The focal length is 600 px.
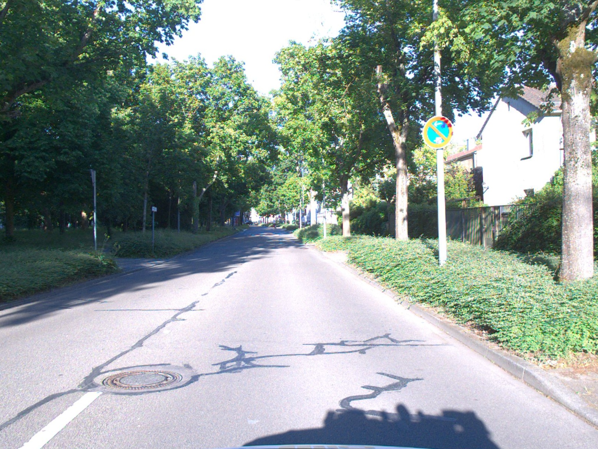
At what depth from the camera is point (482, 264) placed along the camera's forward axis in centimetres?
995

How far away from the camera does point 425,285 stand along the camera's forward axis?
11.1m

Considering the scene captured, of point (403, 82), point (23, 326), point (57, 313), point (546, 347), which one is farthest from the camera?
point (403, 82)

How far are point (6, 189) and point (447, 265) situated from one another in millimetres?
28344

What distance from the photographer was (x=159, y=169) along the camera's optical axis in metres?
32.0

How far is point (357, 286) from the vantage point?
1404 centimetres

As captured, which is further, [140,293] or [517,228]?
[517,228]

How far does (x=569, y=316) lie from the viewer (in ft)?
20.9

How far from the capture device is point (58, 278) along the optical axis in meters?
14.7

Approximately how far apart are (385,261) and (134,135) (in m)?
22.5

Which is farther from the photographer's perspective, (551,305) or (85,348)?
(85,348)

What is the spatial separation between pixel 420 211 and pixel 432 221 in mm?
2302

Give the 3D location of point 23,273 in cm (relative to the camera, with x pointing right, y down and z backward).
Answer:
(-637, 108, -1391)

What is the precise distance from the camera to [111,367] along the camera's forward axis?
6.58 meters

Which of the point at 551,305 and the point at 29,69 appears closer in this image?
the point at 551,305

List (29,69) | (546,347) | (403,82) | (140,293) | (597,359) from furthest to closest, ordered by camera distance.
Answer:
1. (403,82)
2. (29,69)
3. (140,293)
4. (546,347)
5. (597,359)

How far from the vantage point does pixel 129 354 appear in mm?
7135

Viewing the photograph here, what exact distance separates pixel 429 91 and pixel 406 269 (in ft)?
20.6

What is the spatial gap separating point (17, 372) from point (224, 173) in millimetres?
45866

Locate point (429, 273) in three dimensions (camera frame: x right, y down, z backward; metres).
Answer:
(2.38, 0.86, -11.05)

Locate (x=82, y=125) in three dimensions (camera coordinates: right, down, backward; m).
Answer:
(-10.83, -4.69, -30.07)

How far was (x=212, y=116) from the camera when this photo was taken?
49.7m

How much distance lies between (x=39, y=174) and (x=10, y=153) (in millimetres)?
1570
